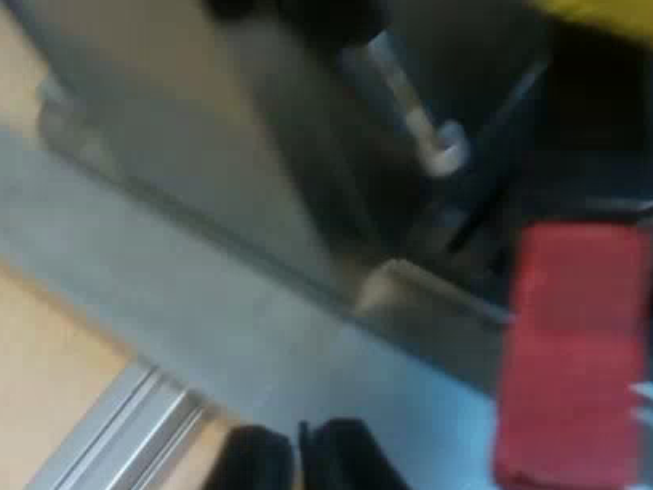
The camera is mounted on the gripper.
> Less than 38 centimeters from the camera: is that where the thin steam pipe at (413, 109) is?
Yes
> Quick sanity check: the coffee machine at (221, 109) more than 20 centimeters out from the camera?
Yes
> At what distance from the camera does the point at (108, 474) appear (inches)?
About 14.0 inches
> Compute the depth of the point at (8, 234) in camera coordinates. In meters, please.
About 0.394 meters
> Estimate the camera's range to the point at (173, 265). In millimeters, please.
About 366 millimeters
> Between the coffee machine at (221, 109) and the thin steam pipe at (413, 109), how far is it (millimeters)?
About 60 millimeters
